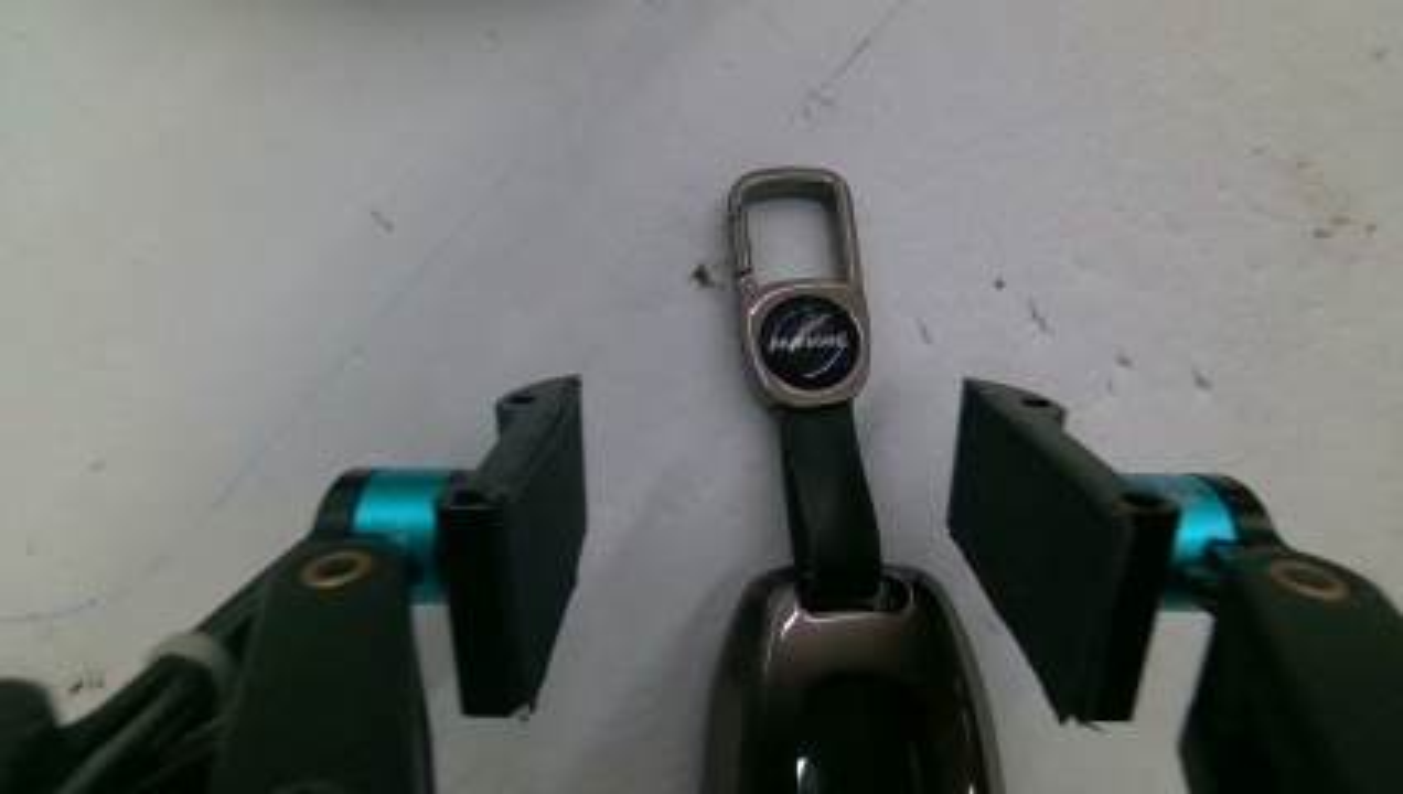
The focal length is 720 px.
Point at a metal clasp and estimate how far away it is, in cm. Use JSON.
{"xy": [805, 332], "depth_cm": 11.4}
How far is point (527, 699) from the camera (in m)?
0.073
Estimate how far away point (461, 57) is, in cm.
13.2
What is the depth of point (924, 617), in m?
0.098
